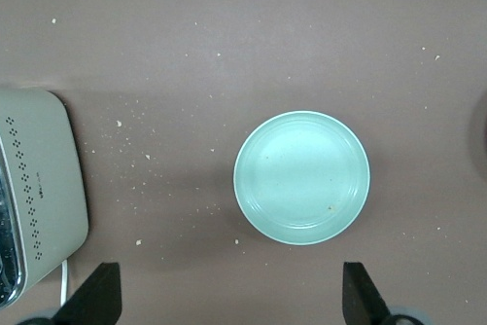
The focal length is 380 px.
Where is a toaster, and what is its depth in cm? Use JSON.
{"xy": [11, 133], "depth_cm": 41.3}
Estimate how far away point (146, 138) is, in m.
0.566
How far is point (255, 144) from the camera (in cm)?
55.6
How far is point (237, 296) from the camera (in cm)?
58.8
